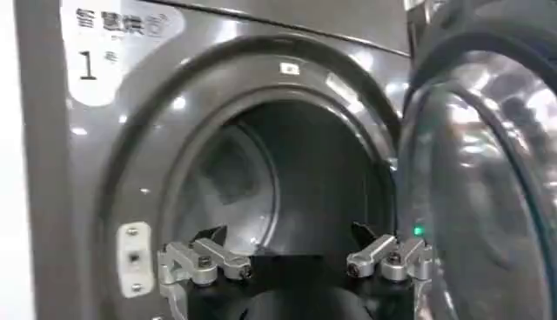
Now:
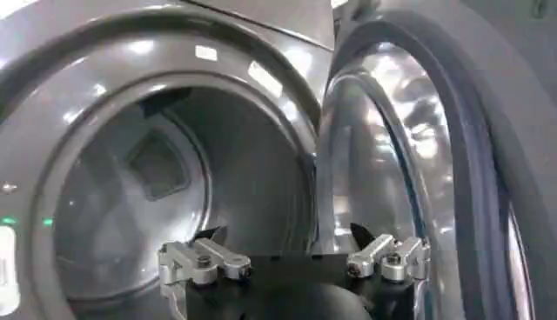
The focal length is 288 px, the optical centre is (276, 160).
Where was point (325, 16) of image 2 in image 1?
[399, 21]
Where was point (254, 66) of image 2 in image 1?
[331, 77]
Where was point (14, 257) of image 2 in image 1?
[148, 249]
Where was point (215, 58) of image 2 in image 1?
[296, 73]
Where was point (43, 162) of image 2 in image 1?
[166, 171]
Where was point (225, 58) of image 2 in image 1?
[306, 72]
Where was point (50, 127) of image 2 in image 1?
[171, 142]
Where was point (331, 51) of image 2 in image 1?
[407, 57]
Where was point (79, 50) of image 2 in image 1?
[192, 77]
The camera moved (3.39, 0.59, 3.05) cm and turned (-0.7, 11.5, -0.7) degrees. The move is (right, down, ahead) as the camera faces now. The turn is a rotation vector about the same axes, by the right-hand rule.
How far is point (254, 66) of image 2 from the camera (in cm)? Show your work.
In image 1: (331, 77)
Lens distortion: small
Corrected for the turn = (331, 77) rotated by (0.7, -11.5, 0.7) degrees = (274, 75)
Parallax in x = 274 - 254 = 20 px
Pixels from centre = 274 - 276 = -2 px
Depth = (focal length * move right - pixels from centre * move ahead) / parallax = (288 * 3.39 - (-2) * 3.05) / 20 = (976.32 - (-6.1)) / 20 = 982.42 / 20 = 49.1 cm
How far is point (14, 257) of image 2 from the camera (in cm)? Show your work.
In image 1: (148, 249)
Lens distortion: small
Corrected for the turn = (148, 249) rotated by (0.7, -11.5, 0.7) degrees = (70, 254)
Parallax in x = 70 - 14 = 56 px
Pixels from centre = 70 - 276 = -206 px
Depth = (focal length * move right - pixels from centre * move ahead) / parallax = (288 * 3.39 - (-206) * 3.05) / 56 = (976.32 - (-628.3)) / 56 = 1604.62 / 56 = 28.7 cm
